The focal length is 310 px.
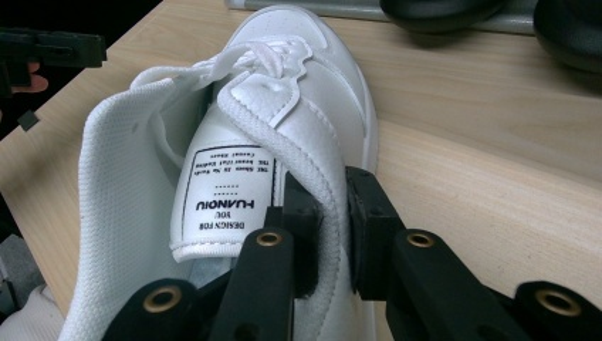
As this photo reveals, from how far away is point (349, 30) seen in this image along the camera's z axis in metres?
0.269

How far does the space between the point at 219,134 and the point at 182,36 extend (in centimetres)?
31.2

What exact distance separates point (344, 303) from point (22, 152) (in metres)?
0.426

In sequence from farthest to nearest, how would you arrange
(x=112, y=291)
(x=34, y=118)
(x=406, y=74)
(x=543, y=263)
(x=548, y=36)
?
(x=34, y=118) > (x=406, y=74) > (x=548, y=36) > (x=543, y=263) > (x=112, y=291)

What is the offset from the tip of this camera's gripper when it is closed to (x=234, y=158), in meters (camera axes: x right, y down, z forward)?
(-0.032, -0.011, -0.002)

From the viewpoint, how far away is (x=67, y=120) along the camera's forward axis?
35.4 centimetres

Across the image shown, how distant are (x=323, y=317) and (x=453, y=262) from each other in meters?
0.036

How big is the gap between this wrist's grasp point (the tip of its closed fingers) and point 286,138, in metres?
0.029

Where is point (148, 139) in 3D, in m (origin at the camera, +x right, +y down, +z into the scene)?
(-0.052, -0.010, 0.105)

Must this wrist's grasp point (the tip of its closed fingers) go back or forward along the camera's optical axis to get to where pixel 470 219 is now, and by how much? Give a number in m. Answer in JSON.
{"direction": "forward", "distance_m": 0.040}

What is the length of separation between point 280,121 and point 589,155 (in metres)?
0.158

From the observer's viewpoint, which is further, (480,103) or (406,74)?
(406,74)

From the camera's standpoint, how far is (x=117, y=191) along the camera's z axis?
0.093 m

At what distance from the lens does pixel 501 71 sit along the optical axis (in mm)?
193

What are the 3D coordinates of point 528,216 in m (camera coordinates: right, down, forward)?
(0.108, 0.022, 0.144)

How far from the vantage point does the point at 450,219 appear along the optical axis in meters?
0.156

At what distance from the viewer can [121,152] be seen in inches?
3.70

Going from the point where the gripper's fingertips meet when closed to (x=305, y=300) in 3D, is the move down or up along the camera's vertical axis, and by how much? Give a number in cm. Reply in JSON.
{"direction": "down", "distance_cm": 2.7}

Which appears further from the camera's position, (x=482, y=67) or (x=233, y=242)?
(x=482, y=67)

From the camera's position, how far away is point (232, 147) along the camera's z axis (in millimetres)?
115

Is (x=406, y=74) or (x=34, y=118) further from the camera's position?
(x=34, y=118)

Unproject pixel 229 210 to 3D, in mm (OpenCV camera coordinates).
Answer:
(-22, 13, 96)

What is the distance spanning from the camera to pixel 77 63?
0.850 feet

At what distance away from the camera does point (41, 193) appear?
0.948 ft

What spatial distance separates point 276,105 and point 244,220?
1.53 inches

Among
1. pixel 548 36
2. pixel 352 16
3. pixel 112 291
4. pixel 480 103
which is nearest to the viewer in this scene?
pixel 112 291

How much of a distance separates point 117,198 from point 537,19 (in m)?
0.217
